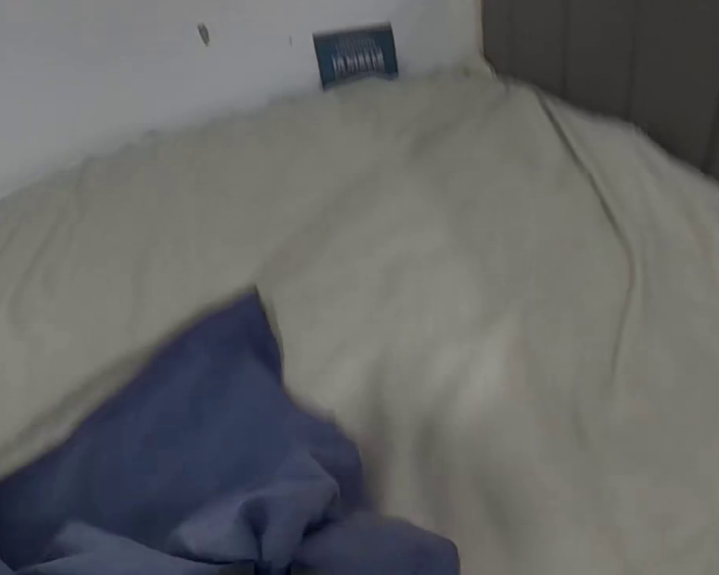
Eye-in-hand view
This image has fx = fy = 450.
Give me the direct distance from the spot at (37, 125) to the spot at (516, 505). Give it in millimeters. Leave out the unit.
1126
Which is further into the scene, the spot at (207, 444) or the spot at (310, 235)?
spot at (310, 235)
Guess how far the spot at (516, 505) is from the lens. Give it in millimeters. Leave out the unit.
219
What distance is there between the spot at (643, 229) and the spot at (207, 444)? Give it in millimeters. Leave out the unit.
419
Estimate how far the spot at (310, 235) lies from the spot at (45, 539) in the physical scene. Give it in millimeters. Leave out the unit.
336
